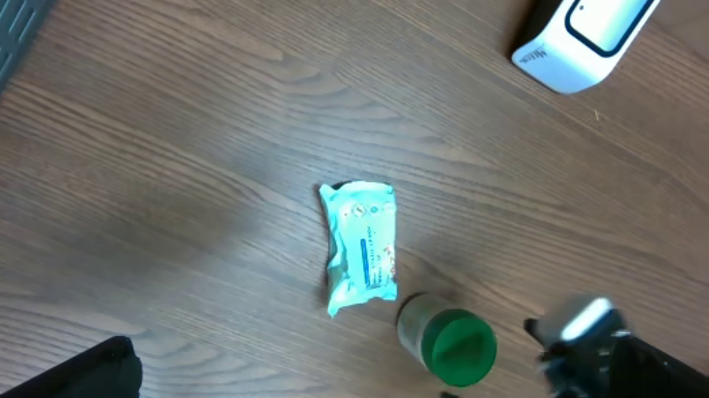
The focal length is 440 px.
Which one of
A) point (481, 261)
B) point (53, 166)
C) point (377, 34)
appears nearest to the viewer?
point (53, 166)

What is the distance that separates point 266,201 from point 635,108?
46.0 cm

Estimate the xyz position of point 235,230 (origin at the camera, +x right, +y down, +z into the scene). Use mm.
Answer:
(-112, 29, 412)

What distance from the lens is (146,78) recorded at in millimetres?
385

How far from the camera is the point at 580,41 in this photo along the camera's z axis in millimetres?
433

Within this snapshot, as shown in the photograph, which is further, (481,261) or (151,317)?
(481,261)

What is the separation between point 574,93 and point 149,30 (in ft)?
1.50

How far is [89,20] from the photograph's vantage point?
0.37 m

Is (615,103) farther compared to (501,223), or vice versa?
(615,103)

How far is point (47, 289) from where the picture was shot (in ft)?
1.21

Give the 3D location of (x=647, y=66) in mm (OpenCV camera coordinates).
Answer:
(361, -163, 542)

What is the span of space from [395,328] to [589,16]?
36.6cm

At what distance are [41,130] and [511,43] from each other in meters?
0.47

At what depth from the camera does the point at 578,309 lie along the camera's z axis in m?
0.26

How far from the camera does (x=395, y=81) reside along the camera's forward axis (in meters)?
0.45

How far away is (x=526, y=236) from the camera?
0.50m

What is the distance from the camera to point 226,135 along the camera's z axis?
0.41 metres

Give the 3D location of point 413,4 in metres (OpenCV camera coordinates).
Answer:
(0.061, -0.199, 0.453)

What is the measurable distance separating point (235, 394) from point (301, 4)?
0.38m

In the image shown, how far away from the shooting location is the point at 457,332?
1.266ft

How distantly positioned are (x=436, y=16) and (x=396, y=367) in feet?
1.22

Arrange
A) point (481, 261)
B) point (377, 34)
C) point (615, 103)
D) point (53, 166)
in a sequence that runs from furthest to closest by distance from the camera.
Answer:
point (615, 103) > point (481, 261) > point (377, 34) > point (53, 166)
